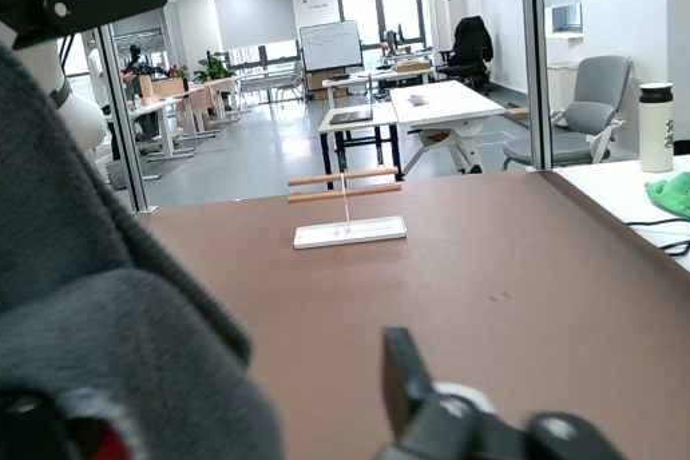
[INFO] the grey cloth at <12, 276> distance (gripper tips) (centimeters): 7.8
